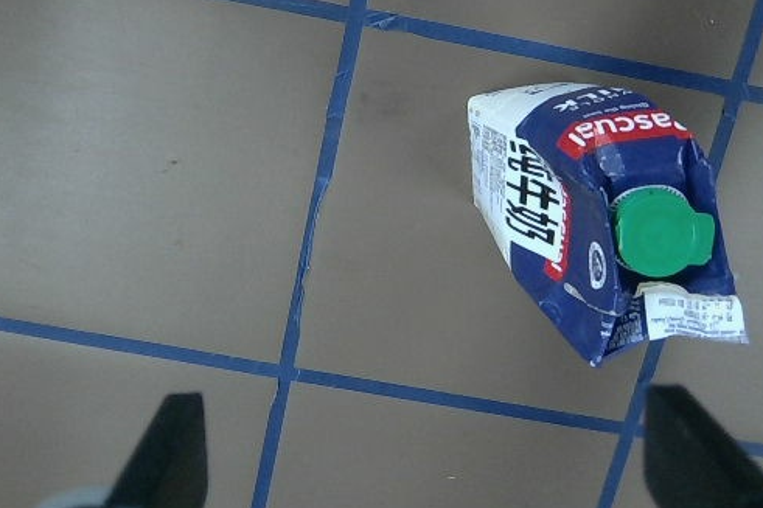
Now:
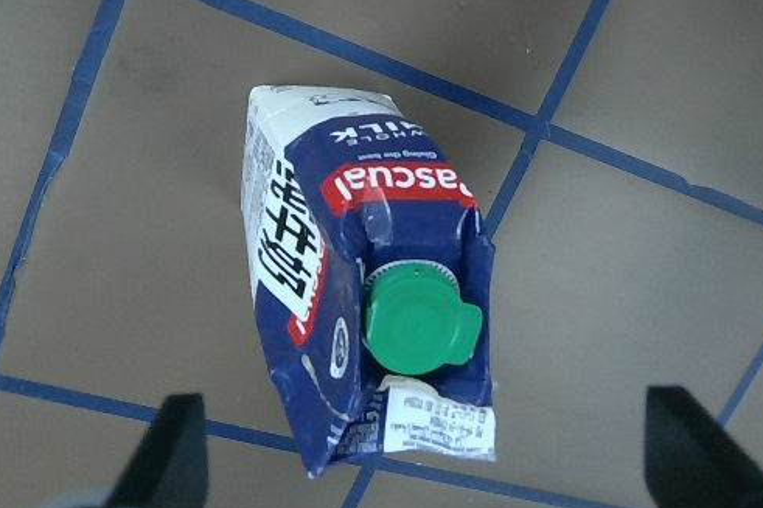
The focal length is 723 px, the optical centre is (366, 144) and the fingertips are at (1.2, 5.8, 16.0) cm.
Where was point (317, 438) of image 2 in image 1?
[592, 338]
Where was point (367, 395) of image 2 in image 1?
[625, 300]
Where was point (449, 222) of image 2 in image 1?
[670, 153]
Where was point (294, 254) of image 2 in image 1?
[539, 210]
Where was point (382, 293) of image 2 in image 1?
[625, 213]
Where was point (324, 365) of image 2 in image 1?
[584, 284]
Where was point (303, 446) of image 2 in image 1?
[581, 345]
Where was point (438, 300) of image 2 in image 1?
[674, 212]
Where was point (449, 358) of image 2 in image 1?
[692, 258]
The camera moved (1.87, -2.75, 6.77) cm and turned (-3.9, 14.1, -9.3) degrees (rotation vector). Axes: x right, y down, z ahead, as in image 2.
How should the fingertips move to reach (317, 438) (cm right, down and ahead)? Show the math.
Same point in image 1: (592, 338)
Lens distortion: small
Without the rotation = (592, 338) rotated by (3.9, -14.1, 9.3) degrees = (378, 298)
Parallax in y = 298 − 438 = -140 px
Pixels from centre = 298 − 144 = 154 px
Depth = (focal length × move down − pixels from centre × move ahead) / parallax = (723 × (-2.75) − 154 × 6.77) / (-140) = (-1988.25 − 1042.58) / (-140) = -3030.83 / (-140) = 21.6 cm
Right of the camera = (x − centre x) × depth / focal length = (317 − 366) × 21.6 / 723 = -1.5 cm
Down from the camera = (y − centre y) × depth / focal length = (438 − 144) × 21.6 / 723 = 8.8 cm
Offset = (right, down, depth) − fingertips = (-1.5, 8.8, 21.6) − (1.2, 5.8, 16.0) = (-2.7, 3.0, 5.6) cm
Between the fingers? no
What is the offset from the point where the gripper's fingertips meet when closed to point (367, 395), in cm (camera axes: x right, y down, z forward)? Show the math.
Same point in image 1: (625, 300)
Lens distortion: small
Without the rotation = (625, 300) rotated by (3.9, -14.1, 9.3) degrees = (413, 266)
Parallax in y = 266 − 395 = -129 px
Pixels from centre = 266 − 144 = 122 px
Depth = (focal length × move down − pixels from centre × move ahead) / parallax = (723 × (-2.75) − 122 × 6.77) / (-129) = (-1988.25 − 825.94) / (-129) = -2814.19 / (-129) = 21.8 cm
Right of the camera = (x − centre x) × depth / focal length = (367 − 366) × 21.8 / 723 = 0.0 cm
Down from the camera = (y − centre y) × depth / focal length = (395 − 144) × 21.8 / 723 = 7.6 cm
Offset = (right, down, depth) − fingertips = (0.0, 7.6, 21.8) − (1.2, 5.8, 16.0) = (-1.2, 1.8, 5.8) cm
Between the fingers? no
